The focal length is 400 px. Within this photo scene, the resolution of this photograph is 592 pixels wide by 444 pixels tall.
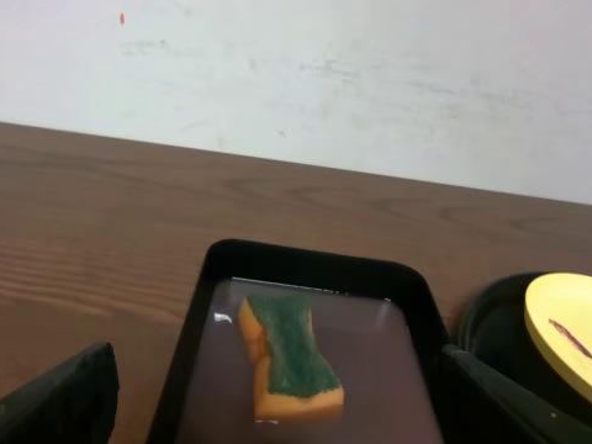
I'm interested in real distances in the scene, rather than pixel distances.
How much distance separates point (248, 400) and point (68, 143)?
18.26 inches

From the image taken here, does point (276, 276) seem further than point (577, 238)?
No

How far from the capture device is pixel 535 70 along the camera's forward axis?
21.95 inches

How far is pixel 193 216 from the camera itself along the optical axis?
44.4cm

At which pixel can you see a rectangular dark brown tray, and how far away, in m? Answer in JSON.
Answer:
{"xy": [373, 358], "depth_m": 0.312}

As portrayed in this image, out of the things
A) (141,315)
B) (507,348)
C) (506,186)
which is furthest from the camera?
(506,186)

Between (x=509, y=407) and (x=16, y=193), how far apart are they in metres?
0.496

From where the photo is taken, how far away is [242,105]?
56.3 centimetres

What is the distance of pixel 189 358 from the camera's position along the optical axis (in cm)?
27.4

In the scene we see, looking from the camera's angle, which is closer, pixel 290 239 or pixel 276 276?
pixel 276 276

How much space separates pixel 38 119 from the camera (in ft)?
1.867

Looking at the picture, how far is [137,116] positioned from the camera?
57.0cm

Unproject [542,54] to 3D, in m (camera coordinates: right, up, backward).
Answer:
(0.327, 0.223, -0.547)

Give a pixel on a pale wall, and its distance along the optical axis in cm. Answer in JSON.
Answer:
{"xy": [373, 74], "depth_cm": 54.5}

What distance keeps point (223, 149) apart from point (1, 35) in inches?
12.91

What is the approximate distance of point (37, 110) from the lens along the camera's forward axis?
1.842ft

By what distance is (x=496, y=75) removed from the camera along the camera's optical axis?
0.557 metres

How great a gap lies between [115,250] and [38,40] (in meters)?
0.351

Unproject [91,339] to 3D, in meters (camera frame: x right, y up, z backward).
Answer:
(-0.148, -0.085, -0.282)
